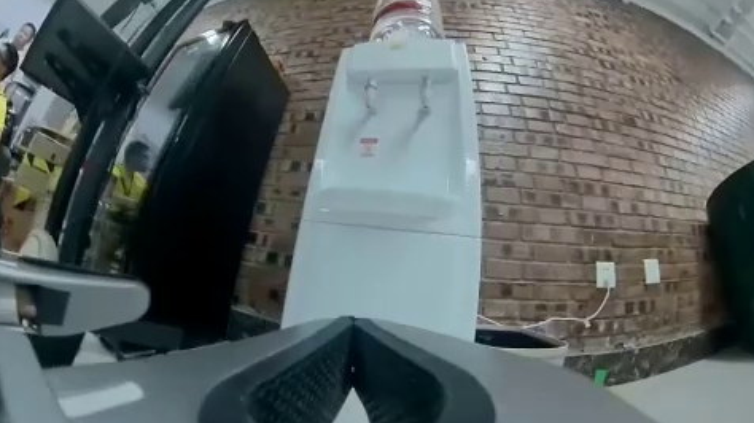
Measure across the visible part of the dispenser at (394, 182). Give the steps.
Physical size: about 29.2 cm
Opposite edges: (308, 176), (481, 190)
Size in the image = sqrt((481 - 308)^2 + (190 - 176)^2) = 174 px
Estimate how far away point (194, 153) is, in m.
0.564
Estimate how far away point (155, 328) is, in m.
0.386
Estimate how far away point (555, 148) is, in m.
0.723
